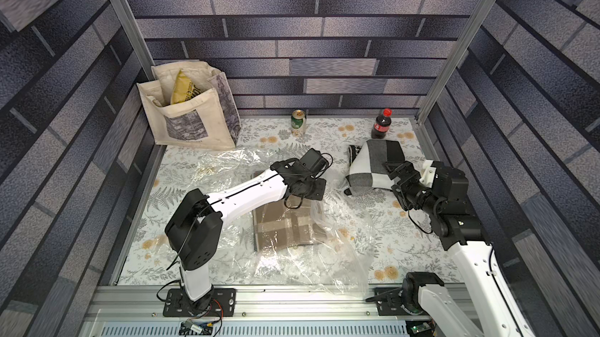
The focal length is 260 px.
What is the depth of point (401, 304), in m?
0.75
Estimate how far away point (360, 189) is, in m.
0.96
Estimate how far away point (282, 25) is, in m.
0.94
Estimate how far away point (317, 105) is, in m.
1.24
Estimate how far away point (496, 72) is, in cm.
83.1
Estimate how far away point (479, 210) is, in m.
0.90
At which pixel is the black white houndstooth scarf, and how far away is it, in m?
(353, 149), 1.053 m
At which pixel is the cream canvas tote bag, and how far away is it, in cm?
(193, 106), 90.1 cm
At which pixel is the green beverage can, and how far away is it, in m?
(298, 120), 1.076 m
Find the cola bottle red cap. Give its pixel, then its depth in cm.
(383, 120), 106.8 cm
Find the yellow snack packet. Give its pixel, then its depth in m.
(183, 90), 0.997 m
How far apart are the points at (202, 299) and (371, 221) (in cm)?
58.3
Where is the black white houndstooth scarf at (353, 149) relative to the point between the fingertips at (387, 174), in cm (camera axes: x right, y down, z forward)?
-2.9, -6.5, 27.8
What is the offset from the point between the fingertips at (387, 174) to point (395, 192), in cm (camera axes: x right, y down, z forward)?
2.1, 5.2, -0.3
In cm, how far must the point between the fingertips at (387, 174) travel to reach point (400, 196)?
9.0
